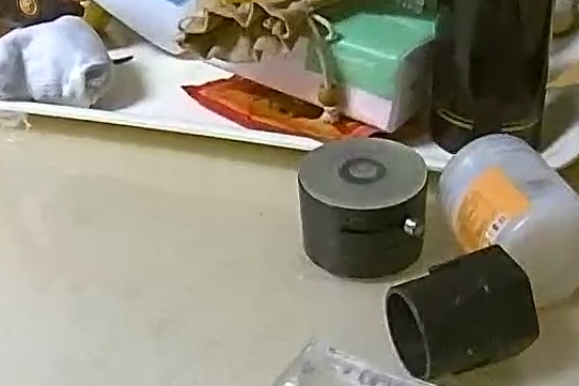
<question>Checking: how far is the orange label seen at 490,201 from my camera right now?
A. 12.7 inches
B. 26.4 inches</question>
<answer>A</answer>
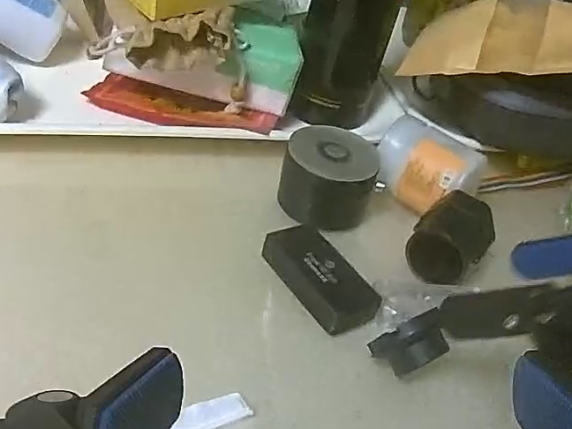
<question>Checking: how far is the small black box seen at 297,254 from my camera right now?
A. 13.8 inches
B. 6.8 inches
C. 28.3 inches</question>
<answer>A</answer>
